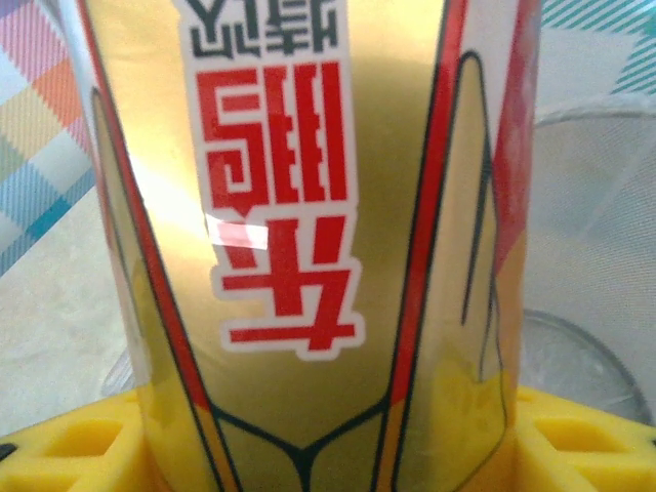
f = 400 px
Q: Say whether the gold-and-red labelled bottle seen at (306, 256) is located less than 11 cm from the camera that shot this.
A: yes
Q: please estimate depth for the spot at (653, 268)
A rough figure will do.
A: 33 cm, roughly.
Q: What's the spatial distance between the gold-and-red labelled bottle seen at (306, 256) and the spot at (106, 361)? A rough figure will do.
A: Just about 57 cm.
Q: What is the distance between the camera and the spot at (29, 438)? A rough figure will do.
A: That's 6 cm.
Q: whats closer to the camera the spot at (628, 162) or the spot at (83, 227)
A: The spot at (628, 162), it seems.
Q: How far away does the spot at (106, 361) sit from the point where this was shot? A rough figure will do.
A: 52 cm, roughly.
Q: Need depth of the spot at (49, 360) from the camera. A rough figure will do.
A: Approximately 53 cm.
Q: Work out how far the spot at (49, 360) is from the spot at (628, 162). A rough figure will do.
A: That's roughly 67 cm.
